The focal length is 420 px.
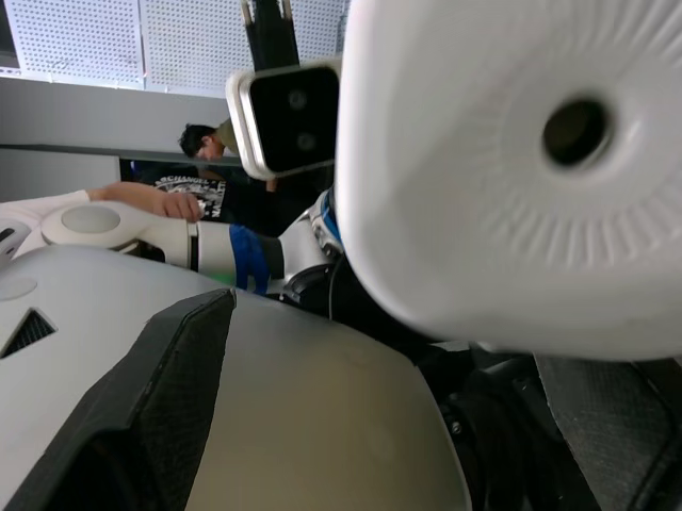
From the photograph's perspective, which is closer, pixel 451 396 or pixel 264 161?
pixel 264 161

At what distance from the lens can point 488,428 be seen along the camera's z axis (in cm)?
29.7

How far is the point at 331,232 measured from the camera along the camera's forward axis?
0.419 m

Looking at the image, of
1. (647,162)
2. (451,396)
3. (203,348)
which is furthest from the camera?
(451,396)

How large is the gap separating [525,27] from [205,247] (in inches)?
13.79

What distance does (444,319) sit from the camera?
0.063 m

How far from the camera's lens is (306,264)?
0.420 m

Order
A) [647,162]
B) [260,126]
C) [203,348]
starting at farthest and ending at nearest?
[260,126], [203,348], [647,162]

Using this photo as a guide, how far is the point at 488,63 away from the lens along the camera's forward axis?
52mm

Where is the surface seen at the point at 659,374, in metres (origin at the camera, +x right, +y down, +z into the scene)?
(0.050, 0.019, 0.064)

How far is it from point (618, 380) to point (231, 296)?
0.082 metres

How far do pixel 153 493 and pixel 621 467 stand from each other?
75 millimetres

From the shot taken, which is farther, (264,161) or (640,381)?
(264,161)

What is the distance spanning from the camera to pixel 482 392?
0.324m

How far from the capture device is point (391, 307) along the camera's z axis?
0.064m

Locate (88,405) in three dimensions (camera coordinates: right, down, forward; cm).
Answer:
(-3.8, 2.3, 6.2)

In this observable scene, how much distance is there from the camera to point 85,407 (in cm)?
6.2

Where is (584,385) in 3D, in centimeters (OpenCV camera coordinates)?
(4.5, 2.5, 7.7)

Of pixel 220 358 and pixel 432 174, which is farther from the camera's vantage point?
pixel 220 358

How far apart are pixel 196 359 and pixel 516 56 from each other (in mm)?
72

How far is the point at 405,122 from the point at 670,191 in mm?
36

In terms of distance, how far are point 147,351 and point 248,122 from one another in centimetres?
11.2

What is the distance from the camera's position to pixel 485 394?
32.2 cm
